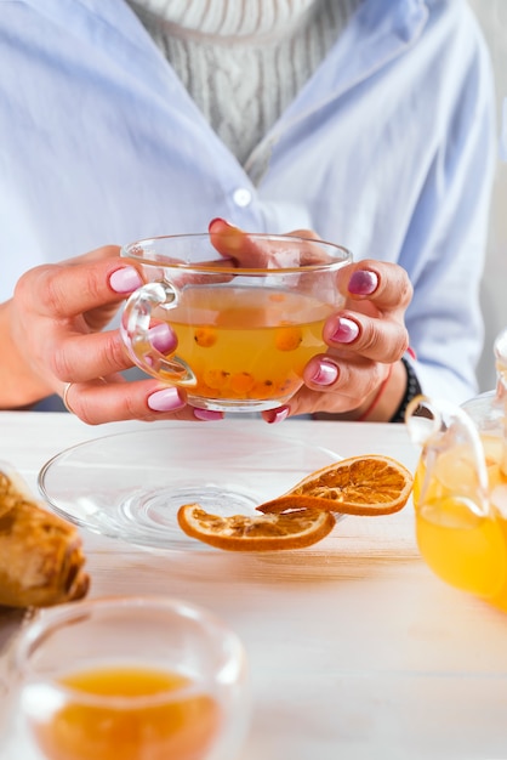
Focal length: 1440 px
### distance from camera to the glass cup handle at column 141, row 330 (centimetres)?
62.0cm

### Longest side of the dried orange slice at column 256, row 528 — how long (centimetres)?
6.1cm

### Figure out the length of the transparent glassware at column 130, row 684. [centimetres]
7.4cm

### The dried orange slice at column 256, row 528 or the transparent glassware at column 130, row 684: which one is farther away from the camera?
the dried orange slice

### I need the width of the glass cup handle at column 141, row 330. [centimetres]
2.8cm

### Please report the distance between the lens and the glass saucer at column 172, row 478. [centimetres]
67.9cm

